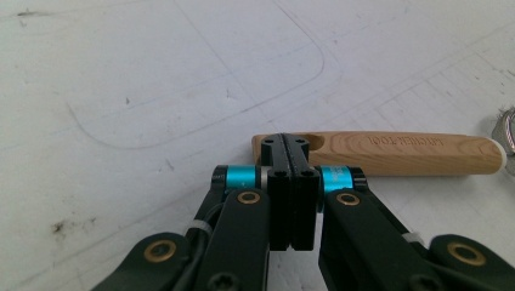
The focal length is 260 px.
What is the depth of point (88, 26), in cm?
14.3
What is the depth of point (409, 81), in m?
0.176
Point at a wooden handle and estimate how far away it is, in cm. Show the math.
Pixel: (390, 154)
Endpoints: (399, 175), (400, 133)
Apparent size = sqrt((400 - 399)^2 + (175 - 133)^2) = 42 px
Real size: about 2.0 cm
Depth = focal length * real size / apparent size = 260 * 2.0 / 42 = 12.4 cm
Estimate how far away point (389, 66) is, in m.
0.181
